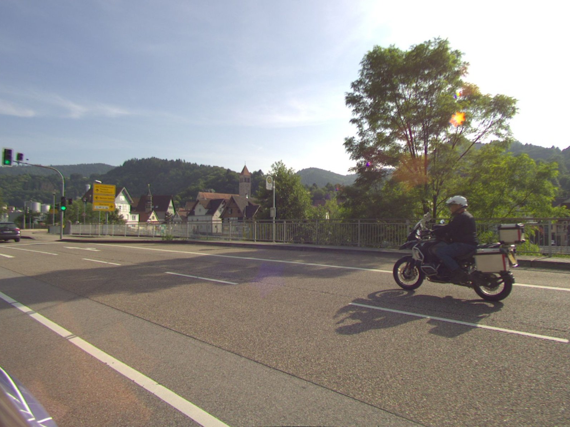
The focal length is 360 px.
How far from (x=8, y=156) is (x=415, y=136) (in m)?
28.6

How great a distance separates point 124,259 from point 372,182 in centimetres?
1351

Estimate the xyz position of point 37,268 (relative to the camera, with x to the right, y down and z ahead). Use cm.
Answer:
(-769, 168, 1137)

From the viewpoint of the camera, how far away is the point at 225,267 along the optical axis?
10.7 m

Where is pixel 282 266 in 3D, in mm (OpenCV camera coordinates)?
(-70, 1536, 10551)

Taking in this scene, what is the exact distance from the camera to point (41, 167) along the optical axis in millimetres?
28970

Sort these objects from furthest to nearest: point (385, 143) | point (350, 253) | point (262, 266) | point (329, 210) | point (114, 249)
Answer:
point (329, 210) > point (385, 143) > point (114, 249) > point (350, 253) > point (262, 266)

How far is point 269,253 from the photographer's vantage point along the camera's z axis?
14.8 meters

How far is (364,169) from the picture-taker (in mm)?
17896

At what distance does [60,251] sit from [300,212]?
14.4 meters

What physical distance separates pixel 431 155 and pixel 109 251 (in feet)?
61.5

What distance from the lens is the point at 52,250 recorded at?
18.7m

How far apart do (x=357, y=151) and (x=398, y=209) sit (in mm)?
4207

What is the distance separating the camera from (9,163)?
2719 centimetres

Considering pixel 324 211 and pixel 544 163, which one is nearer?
pixel 544 163

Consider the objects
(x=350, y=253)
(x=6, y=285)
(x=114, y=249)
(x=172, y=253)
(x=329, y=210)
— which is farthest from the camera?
(x=329, y=210)

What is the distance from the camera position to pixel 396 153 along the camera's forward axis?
17.9m

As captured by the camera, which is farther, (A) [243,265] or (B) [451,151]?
(B) [451,151]

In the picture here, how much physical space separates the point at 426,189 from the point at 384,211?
6.59 ft

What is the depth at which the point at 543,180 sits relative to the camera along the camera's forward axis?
1423cm

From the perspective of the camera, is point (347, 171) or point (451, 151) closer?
point (347, 171)

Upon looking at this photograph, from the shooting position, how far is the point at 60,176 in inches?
1182

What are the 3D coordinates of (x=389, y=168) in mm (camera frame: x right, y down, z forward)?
(5601, -2342, 18793)
